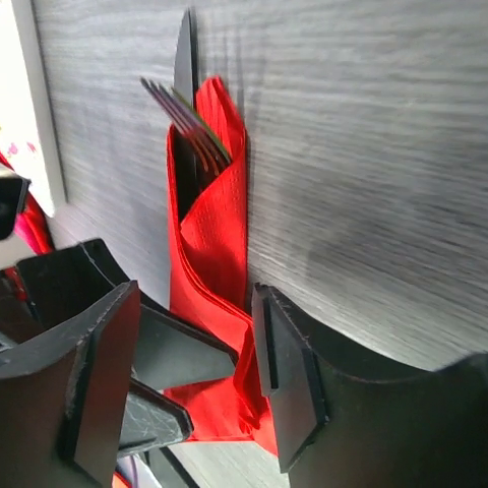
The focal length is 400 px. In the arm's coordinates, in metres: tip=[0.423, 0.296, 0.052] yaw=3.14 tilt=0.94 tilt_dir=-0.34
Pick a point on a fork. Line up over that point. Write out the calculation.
Fork: at (212, 155)
Where the gripper would land: (264, 257)
Offset right in the picture ~ -0.026 m
Offset up in the picture ~ 0.039 m
Picture right, in the arm's axes = (cos(yaw), sin(yaw)) = (cos(3.14), sin(3.14)) = (-1.000, 0.002)
Picture up, in the arm's axes = (-sin(yaw), cos(yaw)) = (-0.002, -1.000)
Move = offset right * picture right + offset up * picture up = -0.026 * (-1.000, 0.002) + 0.039 * (-0.002, -1.000) = (0.026, -0.039) m
Goal = tip + move = (0.423, 0.296) + (0.026, -0.039) = (0.449, 0.257) m
Length of the move = sqrt(0.026**2 + (-0.039)**2) = 0.047 m
Lined up before moving (within 0.02 m)? 0.047 >= 0.02, so no
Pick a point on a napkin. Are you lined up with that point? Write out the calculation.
Napkin: at (219, 302)
Where the gripper would land: (264, 257)
Offset right in the picture ~ -0.007 m
Offset up in the picture ~ -0.021 m
Picture right, in the arm's axes = (cos(yaw), sin(yaw)) = (cos(3.14), sin(3.14)) = (-1.000, 0.002)
Picture up, in the arm's axes = (-sin(yaw), cos(yaw)) = (-0.002, -1.000)
Move = offset right * picture right + offset up * picture up = -0.007 * (-1.000, 0.002) + (-0.021) * (-0.002, -1.000) = (0.007, 0.021) m
Goal = tip + move = (0.423, 0.296) + (0.007, 0.021) = (0.430, 0.317) m
Length of the move = sqrt(0.007**2 + 0.021**2) = 0.022 m
Lined up (within 0.02 m)? 0.022 >= 0.02, so no
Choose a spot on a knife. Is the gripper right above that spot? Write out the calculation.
Knife: at (185, 76)
Where the gripper would land: (264, 257)
Offset right in the picture ~ -0.048 m
Offset up in the picture ~ 0.064 m
Picture right, in the arm's axes = (cos(yaw), sin(yaw)) = (cos(3.14), sin(3.14)) = (-1.000, 0.002)
Picture up, in the arm's axes = (-sin(yaw), cos(yaw)) = (-0.002, -1.000)
Move = offset right * picture right + offset up * picture up = -0.048 * (-1.000, 0.002) + 0.064 * (-0.002, -1.000) = (0.048, -0.064) m
Goal = tip + move = (0.423, 0.296) + (0.048, -0.064) = (0.471, 0.232) m
Length of the move = sqrt(0.048**2 + (-0.064)**2) = 0.080 m
Lined up (within 0.02 m)? 0.080 >= 0.02, so no
